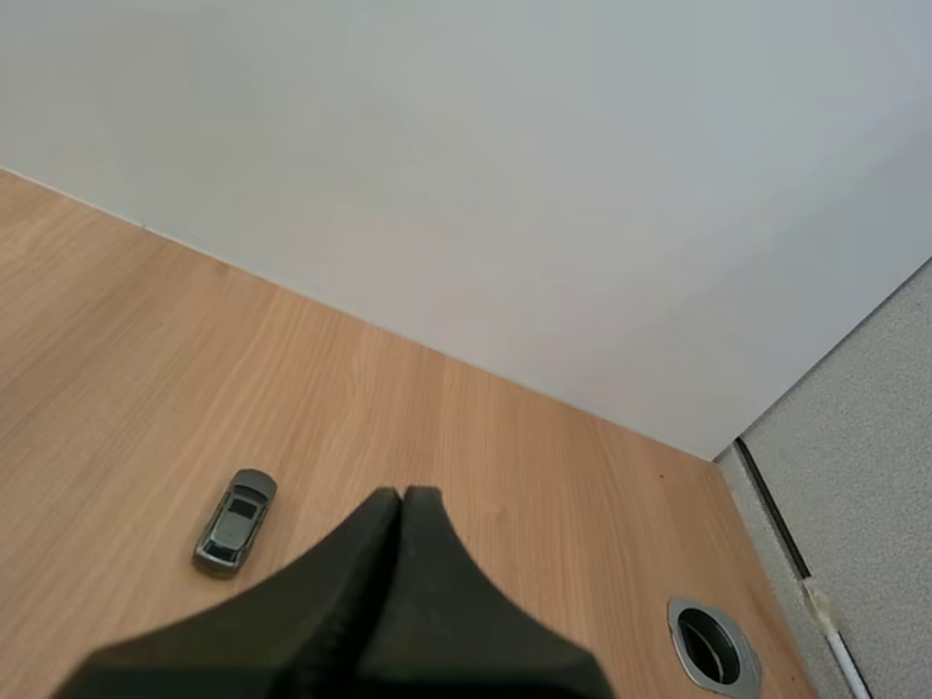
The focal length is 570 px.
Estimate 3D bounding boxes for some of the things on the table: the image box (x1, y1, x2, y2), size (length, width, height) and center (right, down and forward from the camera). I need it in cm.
- gray toy car: [192, 469, 277, 578], [6.3, 2.6, 2.3], [-12.7, 9.6, 31.2] cm

